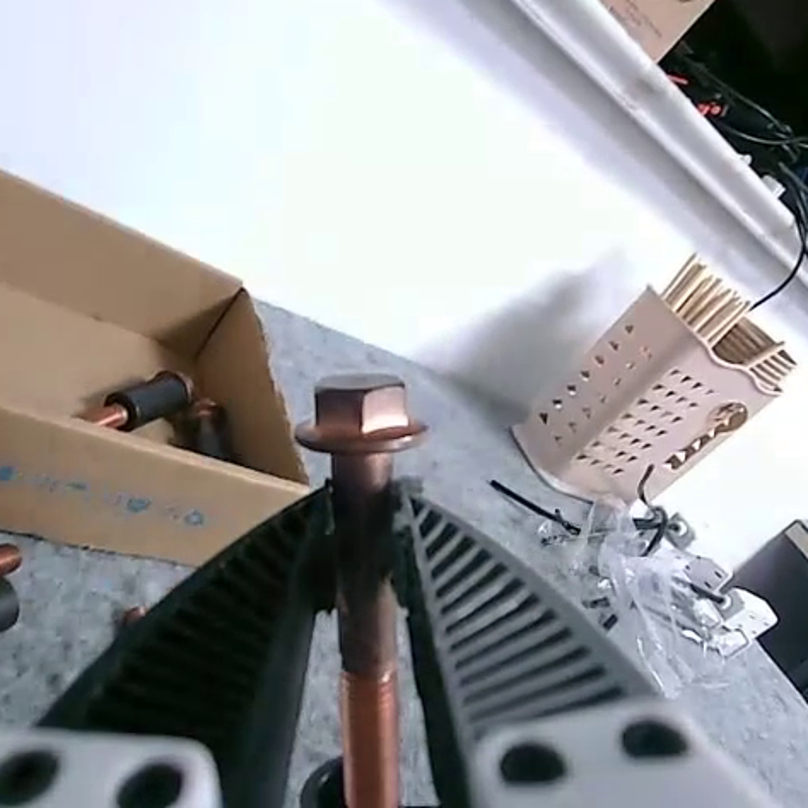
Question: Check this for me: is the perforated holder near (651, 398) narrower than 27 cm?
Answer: Yes

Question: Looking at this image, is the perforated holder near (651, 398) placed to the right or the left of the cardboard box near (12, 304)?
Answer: Right

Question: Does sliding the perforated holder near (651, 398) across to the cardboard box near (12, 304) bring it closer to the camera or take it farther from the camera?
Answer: Closer

